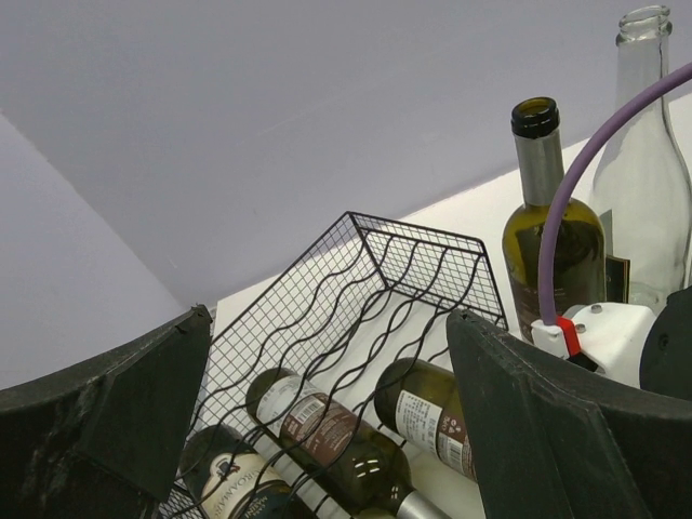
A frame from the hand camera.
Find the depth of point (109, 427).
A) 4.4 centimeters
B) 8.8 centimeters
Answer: B) 8.8 centimeters
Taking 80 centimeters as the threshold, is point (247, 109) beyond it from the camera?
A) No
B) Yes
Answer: A) No
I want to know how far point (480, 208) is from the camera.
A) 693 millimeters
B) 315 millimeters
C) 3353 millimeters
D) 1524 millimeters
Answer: A) 693 millimeters
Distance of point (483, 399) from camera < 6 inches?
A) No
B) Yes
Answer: B) Yes
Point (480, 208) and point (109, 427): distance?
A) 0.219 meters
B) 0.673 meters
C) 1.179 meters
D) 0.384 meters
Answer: B) 0.673 meters
